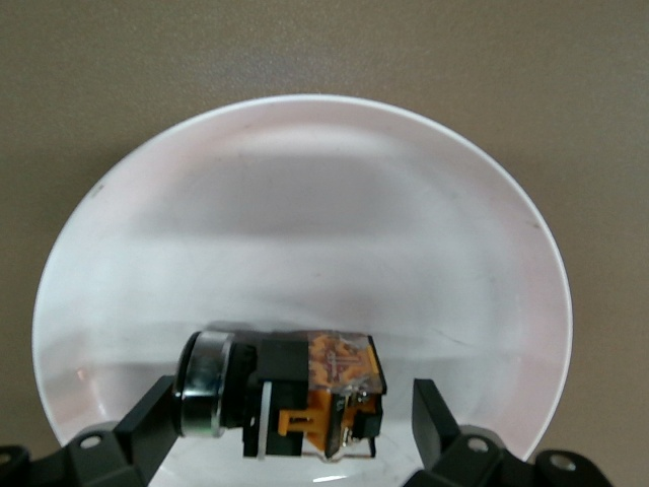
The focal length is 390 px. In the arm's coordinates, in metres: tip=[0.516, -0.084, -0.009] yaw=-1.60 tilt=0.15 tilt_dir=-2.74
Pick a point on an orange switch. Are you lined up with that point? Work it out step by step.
Orange switch: at (295, 391)
Going straight down, the gripper lands at: (301, 388)
Gap right in the picture ≈ -0.002 m
Gap up in the picture ≈ 0.026 m
Picture right, in the arm's axes = (cos(yaw), sin(yaw)) = (cos(-1.60), sin(-1.60)) = (-0.029, -1.000)
Picture up, in the arm's axes = (-sin(yaw), cos(yaw)) = (1.000, -0.029)
Move = gap right × picture right + gap up × picture up = -0.002 × (-0.029, -1.000) + 0.026 × (1.000, -0.029) = (0.026, 0.001) m
Target = tip + move = (0.516, -0.084) + (0.026, 0.001) = (0.542, -0.083) m
Distance to move = √(0.026² + 0.001²) = 0.026 m
Lined up (within 0.02 m)? 0.026 ≥ 0.02, so no
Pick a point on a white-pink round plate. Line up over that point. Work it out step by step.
White-pink round plate: at (303, 204)
Going straight down, the gripper lands at: (301, 388)
Gap right in the picture ≈ 0.003 m
Gap up in the picture ≈ 0.078 m
Picture right, in the arm's axes = (cos(yaw), sin(yaw)) = (cos(-1.60), sin(-1.60)) = (-0.029, -1.000)
Picture up, in the arm's axes = (-sin(yaw), cos(yaw)) = (1.000, -0.029)
Move = gap right × picture right + gap up × picture up = 0.003 × (-0.029, -1.000) + 0.078 × (1.000, -0.029) = (0.078, -0.005) m
Target = tip + move = (0.516, -0.084) + (0.078, -0.005) = (0.594, -0.089) m
Distance to move = √(0.078² + (-0.005)²) = 0.078 m
Already lined up (within 0.02 m)? 0.078 ≥ 0.02, so no
